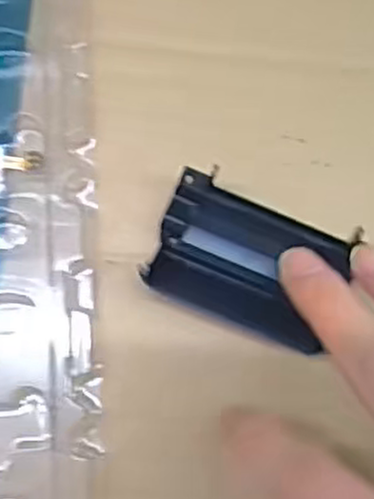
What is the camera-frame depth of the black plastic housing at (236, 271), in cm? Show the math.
Edge pixels: (167, 205), (350, 282)
Physical size across the view ~ 7.1 cm
Size in pixels = sqrt((350 - 167)**2 + (282 - 205)**2) = 199 px
Focal length ~ 740 px
Distance = focal length * physical size / size in pixels = 740 * 7.1 / 199 = 26.4 cm
